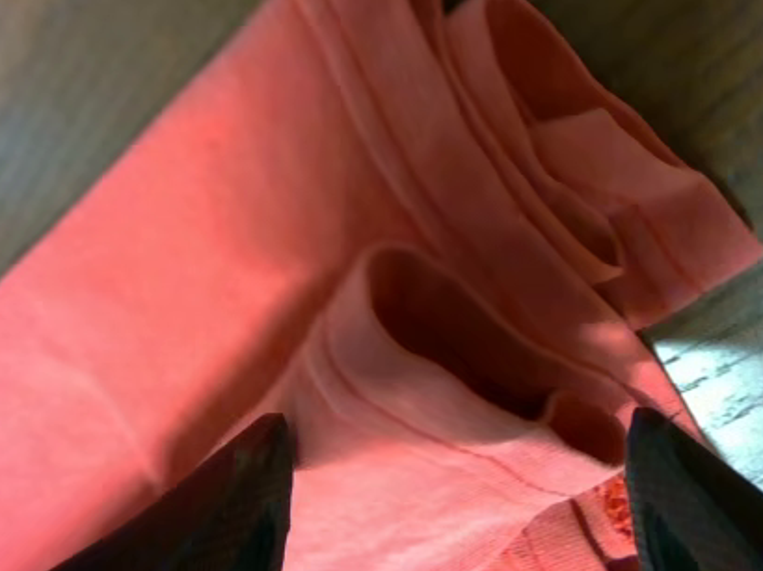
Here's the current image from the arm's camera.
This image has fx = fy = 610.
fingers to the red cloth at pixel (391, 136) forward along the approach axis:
2.2 cm.
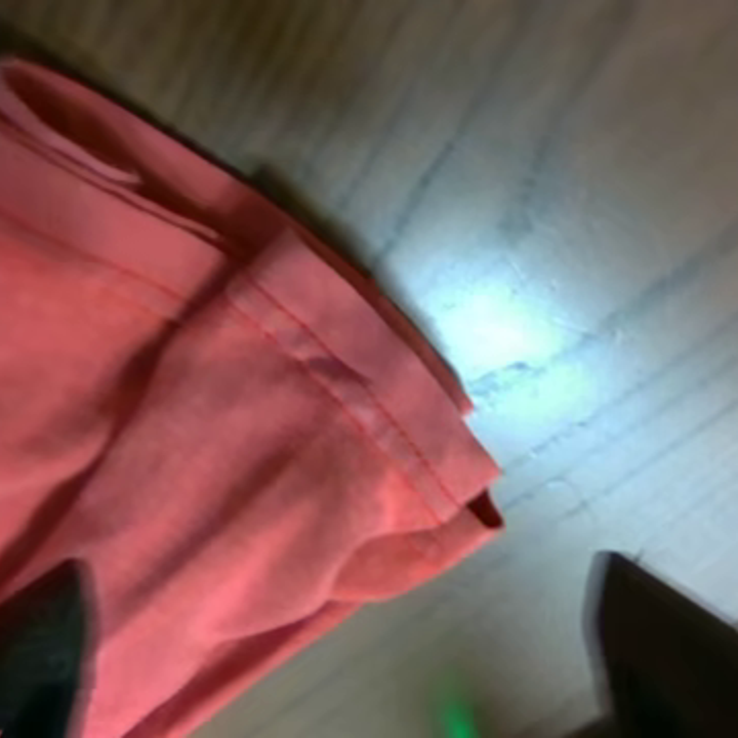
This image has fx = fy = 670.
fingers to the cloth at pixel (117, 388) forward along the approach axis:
5.5 cm.
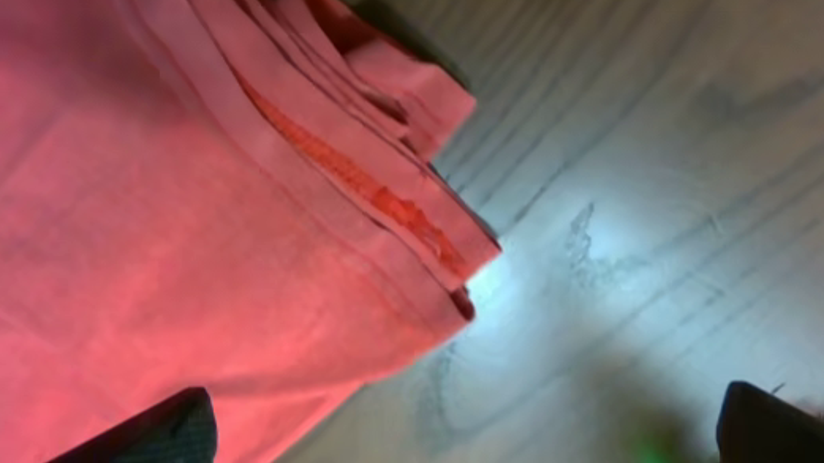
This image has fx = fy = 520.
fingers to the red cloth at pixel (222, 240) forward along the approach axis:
8.0 cm.
